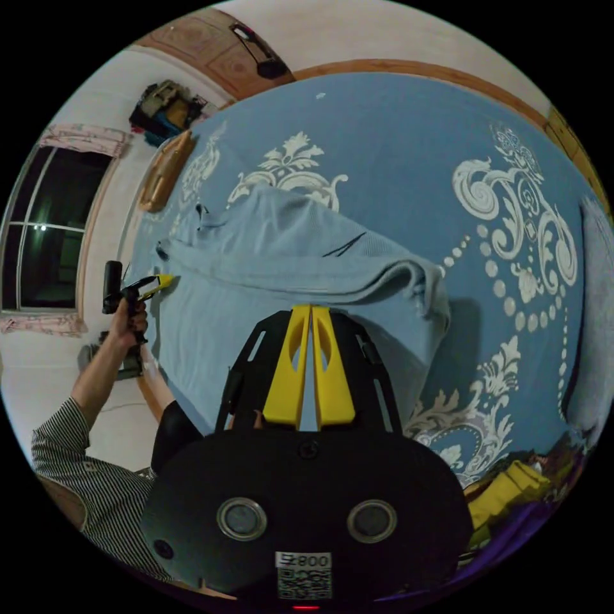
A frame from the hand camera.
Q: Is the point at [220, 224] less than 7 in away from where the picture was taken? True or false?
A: false
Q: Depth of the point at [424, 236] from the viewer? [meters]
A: 0.178 m
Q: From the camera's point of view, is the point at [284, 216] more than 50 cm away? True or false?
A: false
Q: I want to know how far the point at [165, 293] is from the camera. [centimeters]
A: 41.8 cm
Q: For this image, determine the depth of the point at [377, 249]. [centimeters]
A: 19.5 cm
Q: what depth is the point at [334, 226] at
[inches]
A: 8.6 in
